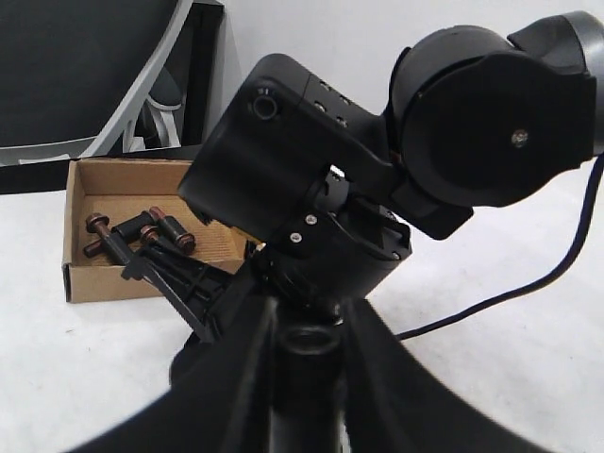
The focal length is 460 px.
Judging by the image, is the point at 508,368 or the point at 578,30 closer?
the point at 578,30

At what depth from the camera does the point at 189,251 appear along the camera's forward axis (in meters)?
0.433

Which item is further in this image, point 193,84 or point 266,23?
point 193,84

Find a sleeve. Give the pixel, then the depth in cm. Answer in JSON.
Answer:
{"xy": [309, 344], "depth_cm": 10.4}

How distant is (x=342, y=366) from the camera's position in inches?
4.22

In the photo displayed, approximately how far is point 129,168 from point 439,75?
38.1cm

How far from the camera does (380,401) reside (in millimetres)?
72

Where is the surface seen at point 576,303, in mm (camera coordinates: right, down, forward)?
(296, 105, 509)

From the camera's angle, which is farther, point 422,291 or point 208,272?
point 422,291

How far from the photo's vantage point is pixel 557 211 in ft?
2.285

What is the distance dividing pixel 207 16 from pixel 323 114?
138.6 cm

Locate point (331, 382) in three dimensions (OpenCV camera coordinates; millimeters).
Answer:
(7, 40, 105)

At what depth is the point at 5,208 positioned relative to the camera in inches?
17.25

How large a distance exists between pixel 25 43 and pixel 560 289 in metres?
0.755

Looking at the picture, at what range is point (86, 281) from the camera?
355 millimetres

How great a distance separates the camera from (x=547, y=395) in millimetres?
391

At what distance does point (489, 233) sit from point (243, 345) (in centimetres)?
56.8

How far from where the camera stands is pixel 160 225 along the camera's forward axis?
17.48 inches
